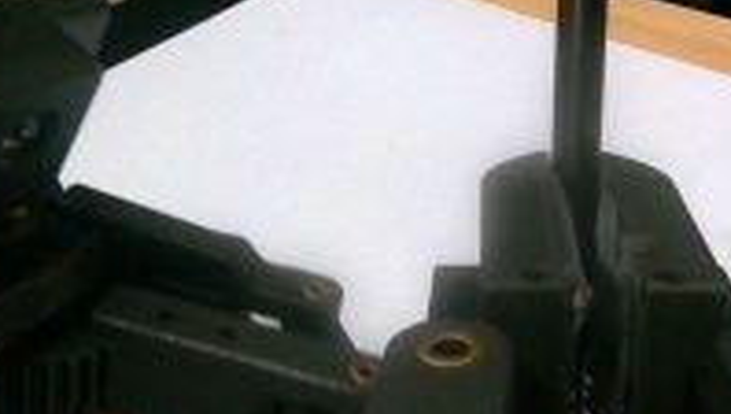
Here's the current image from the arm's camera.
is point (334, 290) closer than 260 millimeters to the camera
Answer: Yes.
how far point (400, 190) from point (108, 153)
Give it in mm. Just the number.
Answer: 184
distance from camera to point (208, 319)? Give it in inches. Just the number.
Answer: 5.5
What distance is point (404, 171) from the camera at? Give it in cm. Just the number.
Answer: 43.1
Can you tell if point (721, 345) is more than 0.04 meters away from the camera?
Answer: Yes.
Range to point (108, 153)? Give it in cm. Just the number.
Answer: 49.6
